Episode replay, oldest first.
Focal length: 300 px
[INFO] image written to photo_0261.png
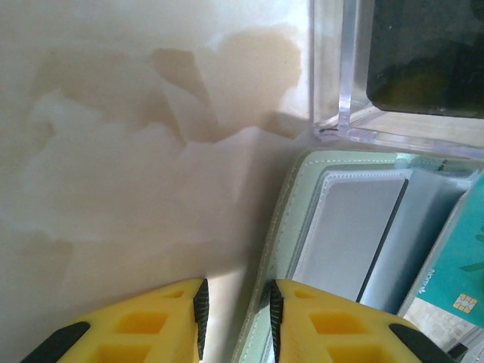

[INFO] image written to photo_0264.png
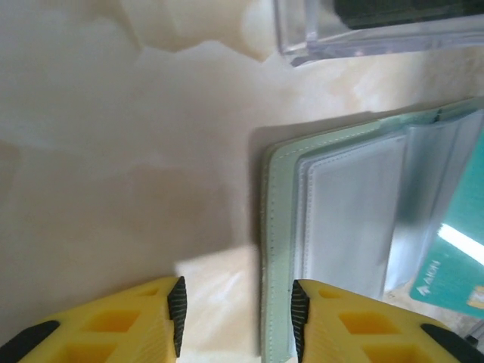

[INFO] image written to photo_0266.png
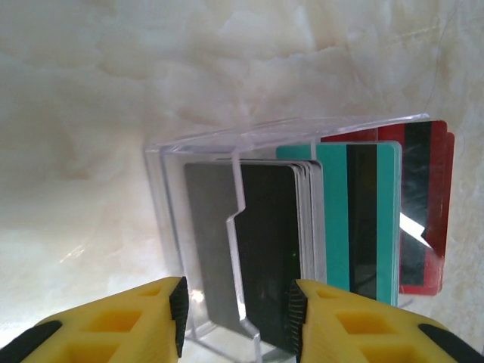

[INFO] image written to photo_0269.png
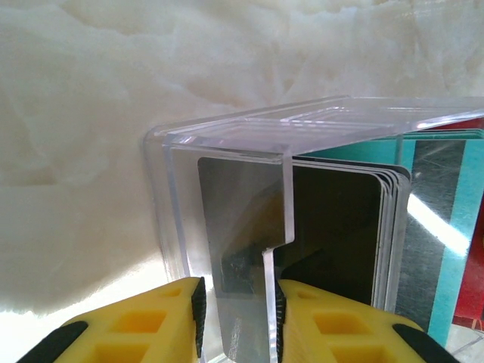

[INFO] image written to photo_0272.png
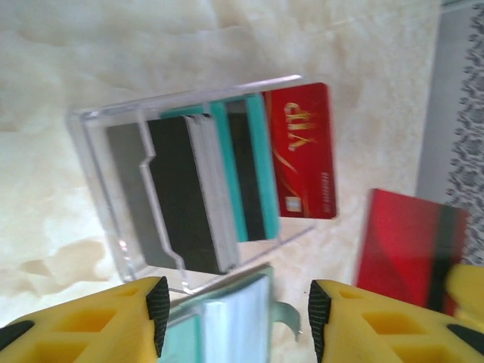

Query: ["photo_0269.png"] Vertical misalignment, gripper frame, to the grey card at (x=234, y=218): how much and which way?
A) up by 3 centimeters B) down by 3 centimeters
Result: A
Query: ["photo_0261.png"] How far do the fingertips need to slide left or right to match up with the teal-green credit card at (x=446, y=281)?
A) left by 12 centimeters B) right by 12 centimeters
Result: B
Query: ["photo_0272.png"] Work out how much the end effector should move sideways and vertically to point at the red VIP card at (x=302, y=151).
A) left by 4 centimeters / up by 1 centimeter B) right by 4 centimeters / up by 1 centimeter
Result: B
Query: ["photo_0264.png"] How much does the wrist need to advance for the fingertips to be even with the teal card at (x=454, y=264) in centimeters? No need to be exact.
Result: 3 centimeters.
